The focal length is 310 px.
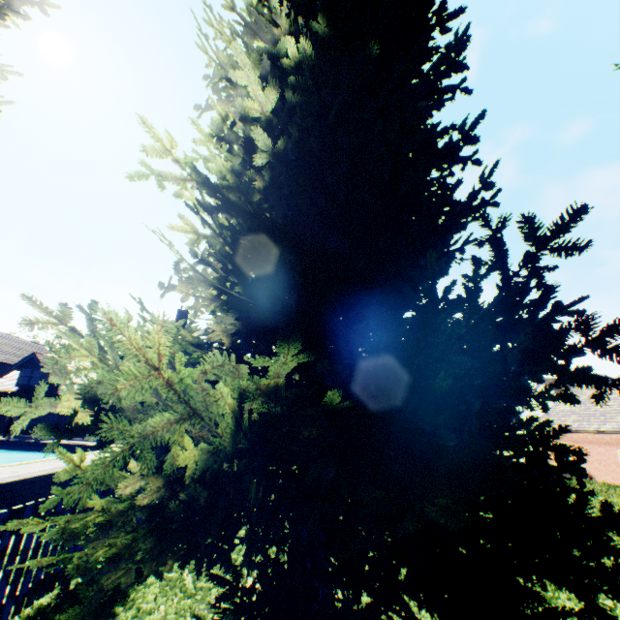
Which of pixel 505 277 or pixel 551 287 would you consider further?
pixel 505 277

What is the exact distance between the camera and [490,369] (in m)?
1.93

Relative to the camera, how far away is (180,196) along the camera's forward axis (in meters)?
3.54

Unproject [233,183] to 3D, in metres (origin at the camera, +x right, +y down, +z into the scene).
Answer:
(-0.67, -1.11, 2.72)

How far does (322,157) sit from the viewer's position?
276cm

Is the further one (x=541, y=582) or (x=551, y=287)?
(x=541, y=582)

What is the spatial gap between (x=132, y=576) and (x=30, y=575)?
3.41m

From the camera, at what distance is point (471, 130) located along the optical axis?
3.51 meters

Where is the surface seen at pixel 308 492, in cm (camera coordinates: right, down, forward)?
(-1, 175, 297)

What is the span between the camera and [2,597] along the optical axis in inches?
136

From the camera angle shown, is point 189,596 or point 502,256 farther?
point 189,596

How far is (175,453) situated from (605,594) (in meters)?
2.62

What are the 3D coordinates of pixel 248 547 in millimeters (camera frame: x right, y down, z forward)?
(-296, 1143, 1490)

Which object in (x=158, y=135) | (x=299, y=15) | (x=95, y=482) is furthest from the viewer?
(x=299, y=15)

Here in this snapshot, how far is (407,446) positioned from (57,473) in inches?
127

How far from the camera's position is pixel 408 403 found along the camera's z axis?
2486mm

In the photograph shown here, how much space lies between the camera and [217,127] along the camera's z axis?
131 inches

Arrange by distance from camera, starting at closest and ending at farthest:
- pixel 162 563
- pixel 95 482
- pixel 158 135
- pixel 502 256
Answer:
pixel 95 482, pixel 502 256, pixel 162 563, pixel 158 135

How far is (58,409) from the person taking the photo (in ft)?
6.37

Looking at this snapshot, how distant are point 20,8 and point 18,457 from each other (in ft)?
89.7

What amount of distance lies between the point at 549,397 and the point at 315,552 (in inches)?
93.8

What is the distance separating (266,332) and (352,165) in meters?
1.82

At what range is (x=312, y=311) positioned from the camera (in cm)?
296
